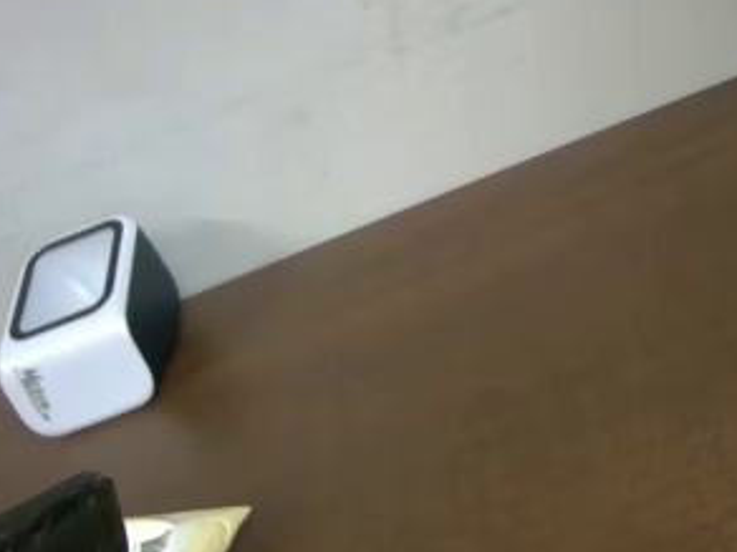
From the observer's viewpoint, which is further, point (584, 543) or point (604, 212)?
point (604, 212)

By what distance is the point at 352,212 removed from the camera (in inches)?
25.75

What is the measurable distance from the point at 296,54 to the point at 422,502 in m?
0.35

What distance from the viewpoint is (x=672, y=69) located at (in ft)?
1.94

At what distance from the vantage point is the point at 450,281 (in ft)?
1.71

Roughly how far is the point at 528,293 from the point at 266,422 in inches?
6.46

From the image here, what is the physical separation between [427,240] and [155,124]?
215 mm

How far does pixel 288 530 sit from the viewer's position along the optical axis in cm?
39.7

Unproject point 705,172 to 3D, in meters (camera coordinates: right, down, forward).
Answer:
(0.216, -0.066, 0.495)

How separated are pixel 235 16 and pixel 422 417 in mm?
323

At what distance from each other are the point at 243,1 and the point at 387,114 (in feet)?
0.42

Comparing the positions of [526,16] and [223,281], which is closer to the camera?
[526,16]

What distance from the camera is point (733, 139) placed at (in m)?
0.51

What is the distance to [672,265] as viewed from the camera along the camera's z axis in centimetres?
42.8

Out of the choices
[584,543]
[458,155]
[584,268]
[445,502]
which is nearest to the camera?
[584,543]

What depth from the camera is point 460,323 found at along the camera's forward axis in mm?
477

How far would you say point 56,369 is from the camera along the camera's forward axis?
1.803ft

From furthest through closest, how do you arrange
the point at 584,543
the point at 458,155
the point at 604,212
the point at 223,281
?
the point at 223,281 → the point at 458,155 → the point at 604,212 → the point at 584,543

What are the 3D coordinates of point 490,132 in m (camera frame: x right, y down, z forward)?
(0.095, -0.111, 0.620)

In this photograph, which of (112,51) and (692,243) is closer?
(692,243)

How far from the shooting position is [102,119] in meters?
0.62

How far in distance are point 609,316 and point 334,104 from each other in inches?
11.32

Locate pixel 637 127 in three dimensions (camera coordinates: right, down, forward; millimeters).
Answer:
(205, -114, 596)
